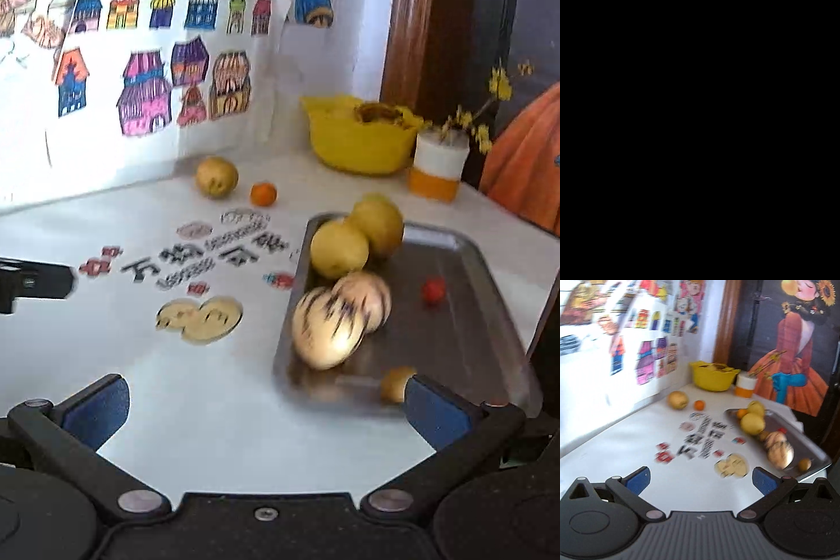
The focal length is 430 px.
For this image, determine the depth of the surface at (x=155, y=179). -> About 21.7 inches.
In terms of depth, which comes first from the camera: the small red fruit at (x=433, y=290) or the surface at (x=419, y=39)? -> The small red fruit at (x=433, y=290).
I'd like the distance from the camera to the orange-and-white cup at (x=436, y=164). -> About 22.9 inches.
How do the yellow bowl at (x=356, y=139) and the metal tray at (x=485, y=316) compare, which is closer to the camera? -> The metal tray.
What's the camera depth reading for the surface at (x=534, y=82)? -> About 27.9 inches.
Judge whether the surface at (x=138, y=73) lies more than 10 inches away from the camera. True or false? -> True.
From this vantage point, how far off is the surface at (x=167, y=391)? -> About 10.9 inches.
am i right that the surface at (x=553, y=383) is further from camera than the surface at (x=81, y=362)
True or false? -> True.
